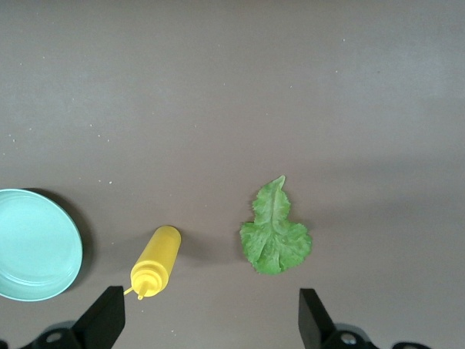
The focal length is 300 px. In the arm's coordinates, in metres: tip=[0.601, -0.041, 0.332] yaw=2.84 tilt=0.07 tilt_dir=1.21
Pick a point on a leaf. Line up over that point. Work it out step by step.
Leaf: pixel (275, 243)
Going straight down, the gripper lands at: (226, 185)
Offset right in the image ≈ 0.081 m
Offset up in the image ≈ -0.098 m
Image right, in the arm's axes = (cos(yaw), sin(yaw)) = (cos(2.84), sin(2.84)) = (-0.955, 0.297)
Image up, in the arm's axes = (-sin(yaw), cos(yaw)) = (-0.297, -0.955)
Move = offset right × image right + offset up × image up = 0.081 × (-0.955, 0.297) + (-0.098) × (-0.297, -0.955) = (-0.048, 0.118) m
Target = tip + move = (0.601, -0.041) + (-0.048, 0.118) = (0.553, 0.077) m
Distance to move = √((-0.048)² + 0.118²) = 0.127 m
Lined up before the move (within 0.02 m)? 0.127 ≥ 0.02, so no
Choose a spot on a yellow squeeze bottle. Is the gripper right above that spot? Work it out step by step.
Yellow squeeze bottle: pixel (151, 271)
Going straight down, the gripper lands at: (226, 185)
Offset right in the image ≈ -0.090 m
Offset up in the image ≈ -0.078 m
Image right, in the arm's axes = (cos(yaw), sin(yaw)) = (cos(2.84), sin(2.84)) = (-0.955, 0.297)
Image up, in the arm's axes = (-sin(yaw), cos(yaw)) = (-0.297, -0.955)
Move = offset right × image right + offset up × image up = -0.090 × (-0.955, 0.297) + (-0.078) × (-0.297, -0.955) = (0.109, 0.048) m
Target = tip + move = (0.601, -0.041) + (0.109, 0.048) = (0.710, 0.007) m
Distance to move = √(0.109² + 0.048²) = 0.119 m
Lined up (within 0.02 m)? 0.119 ≥ 0.02, so no
